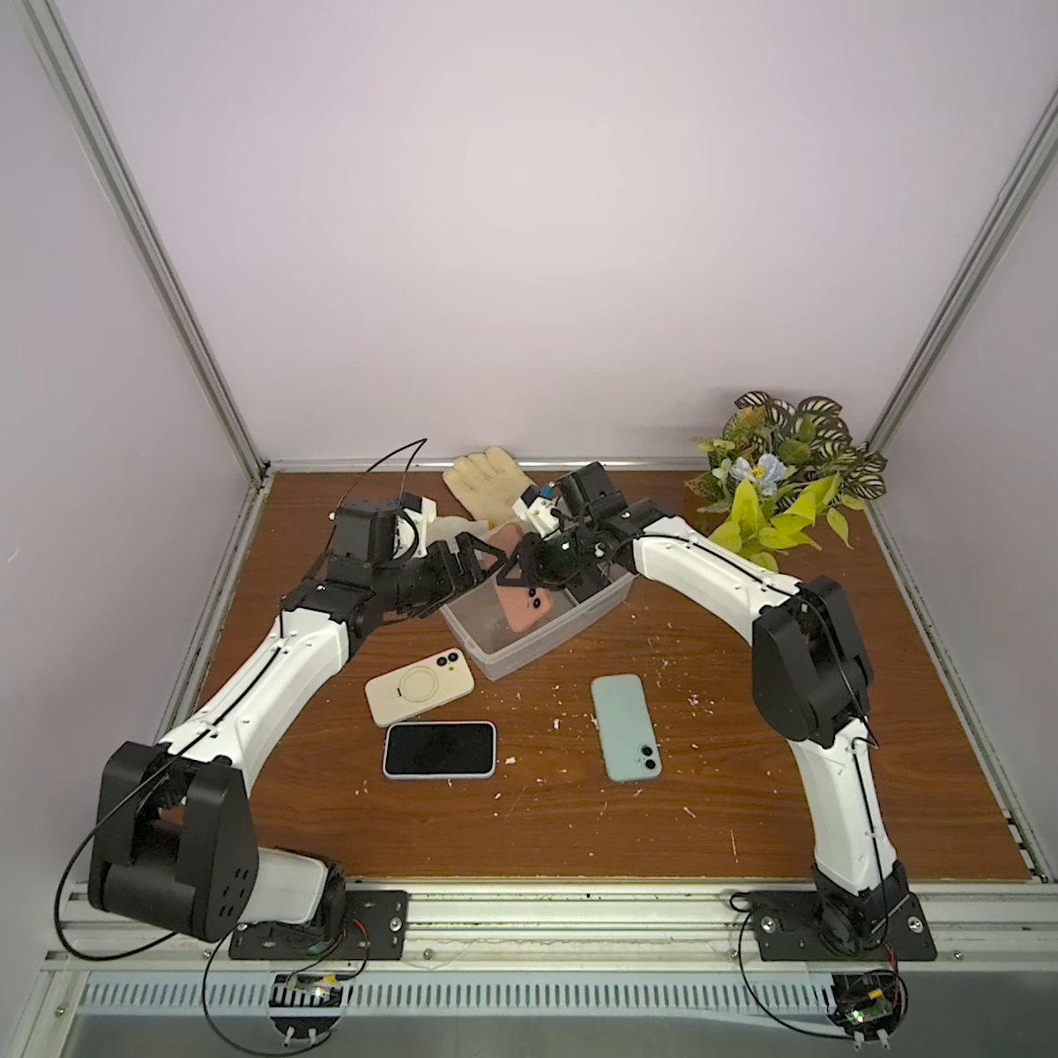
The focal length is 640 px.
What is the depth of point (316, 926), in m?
0.654
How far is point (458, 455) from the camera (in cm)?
123.3
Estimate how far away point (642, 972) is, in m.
0.728
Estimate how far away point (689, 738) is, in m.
0.894
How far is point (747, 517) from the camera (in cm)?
84.2
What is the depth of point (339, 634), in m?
0.585
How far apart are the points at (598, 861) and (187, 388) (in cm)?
95.5
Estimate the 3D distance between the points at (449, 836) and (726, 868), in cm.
35.0
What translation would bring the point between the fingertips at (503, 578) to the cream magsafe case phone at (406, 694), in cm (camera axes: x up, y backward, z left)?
-16.9, -0.6, 14.3
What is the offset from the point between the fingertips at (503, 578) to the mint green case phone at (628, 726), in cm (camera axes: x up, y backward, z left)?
-20.7, 2.2, -17.6
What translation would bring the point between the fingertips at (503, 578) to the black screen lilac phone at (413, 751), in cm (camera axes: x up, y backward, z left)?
-23.8, 3.4, 12.4
